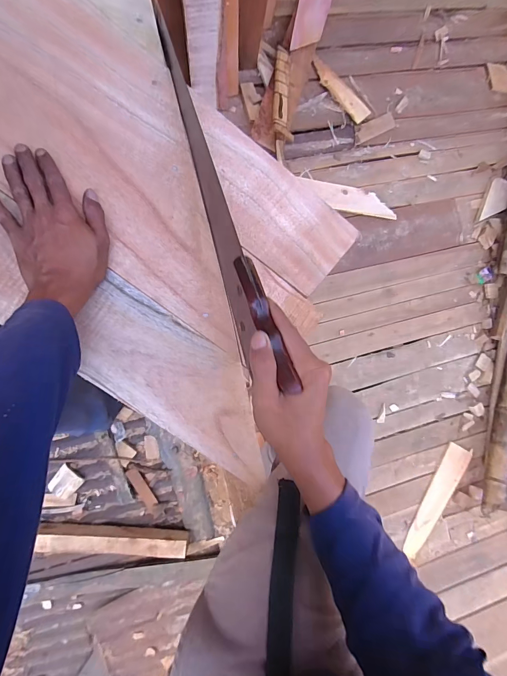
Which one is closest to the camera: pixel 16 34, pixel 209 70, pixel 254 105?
pixel 16 34

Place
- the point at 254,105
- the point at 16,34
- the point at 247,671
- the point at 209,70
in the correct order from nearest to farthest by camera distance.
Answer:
1. the point at 247,671
2. the point at 16,34
3. the point at 209,70
4. the point at 254,105

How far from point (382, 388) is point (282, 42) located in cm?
135.9

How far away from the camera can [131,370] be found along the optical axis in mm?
390

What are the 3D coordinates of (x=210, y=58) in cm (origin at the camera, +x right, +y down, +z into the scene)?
(-13.2, -85.6, 102.5)

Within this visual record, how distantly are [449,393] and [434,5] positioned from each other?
5.387 feet

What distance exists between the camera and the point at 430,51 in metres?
1.443

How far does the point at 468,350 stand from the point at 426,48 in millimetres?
1303

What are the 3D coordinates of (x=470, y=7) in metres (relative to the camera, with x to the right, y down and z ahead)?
(0.957, -1.459, 1.476)

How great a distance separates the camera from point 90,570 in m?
1.536

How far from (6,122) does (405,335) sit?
1296mm

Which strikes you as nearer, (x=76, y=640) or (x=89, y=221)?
(x=89, y=221)

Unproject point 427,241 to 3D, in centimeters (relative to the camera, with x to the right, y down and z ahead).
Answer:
(71.3, -39.3, 137.0)

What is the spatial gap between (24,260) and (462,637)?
51.9 centimetres

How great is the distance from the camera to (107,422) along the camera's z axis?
147.5 centimetres

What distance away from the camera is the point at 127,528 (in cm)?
153.1

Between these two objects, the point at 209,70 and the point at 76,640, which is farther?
the point at 76,640

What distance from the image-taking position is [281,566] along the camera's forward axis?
0.348 m

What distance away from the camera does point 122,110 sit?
400 mm

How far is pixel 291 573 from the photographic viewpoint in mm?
345

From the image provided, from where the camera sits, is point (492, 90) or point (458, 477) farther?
point (492, 90)

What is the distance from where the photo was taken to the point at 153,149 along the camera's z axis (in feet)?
1.319

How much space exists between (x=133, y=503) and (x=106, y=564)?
29.4cm
